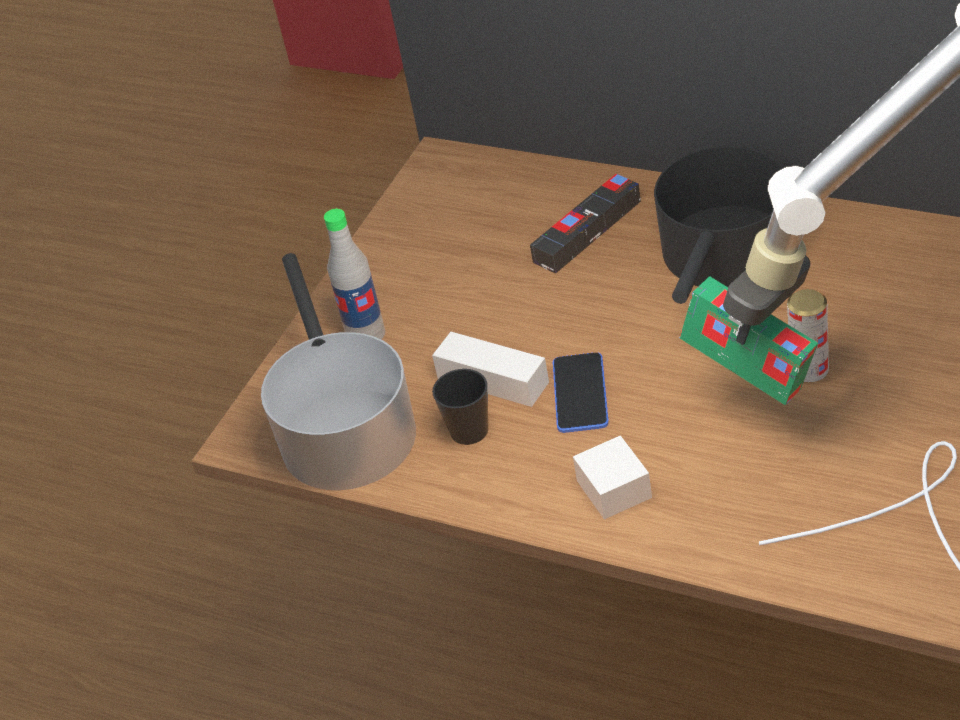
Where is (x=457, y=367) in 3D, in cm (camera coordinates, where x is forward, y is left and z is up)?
(255.2, 3.2, -1.1)

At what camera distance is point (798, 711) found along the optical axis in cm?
310.3

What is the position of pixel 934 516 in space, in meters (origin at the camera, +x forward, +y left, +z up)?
(2.268, -0.577, -0.199)

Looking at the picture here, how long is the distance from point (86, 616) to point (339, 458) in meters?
1.291

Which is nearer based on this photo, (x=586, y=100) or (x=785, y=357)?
(x=785, y=357)

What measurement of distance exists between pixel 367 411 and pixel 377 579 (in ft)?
3.172

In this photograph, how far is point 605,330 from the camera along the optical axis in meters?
2.619

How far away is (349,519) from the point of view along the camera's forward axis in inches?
141.39

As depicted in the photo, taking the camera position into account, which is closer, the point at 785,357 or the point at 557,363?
the point at 785,357

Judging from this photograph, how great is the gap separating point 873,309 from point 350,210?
1988 mm

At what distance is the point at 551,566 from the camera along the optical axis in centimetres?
342.3

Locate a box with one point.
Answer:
(762,351)

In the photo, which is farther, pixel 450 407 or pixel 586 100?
pixel 586 100

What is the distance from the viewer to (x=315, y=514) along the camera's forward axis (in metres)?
3.615

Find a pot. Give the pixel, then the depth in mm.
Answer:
(336, 401), 2591 mm

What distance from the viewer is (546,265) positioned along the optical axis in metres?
2.730

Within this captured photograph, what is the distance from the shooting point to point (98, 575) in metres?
3.585

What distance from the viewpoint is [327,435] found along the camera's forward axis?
7.835ft

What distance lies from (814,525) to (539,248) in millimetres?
664
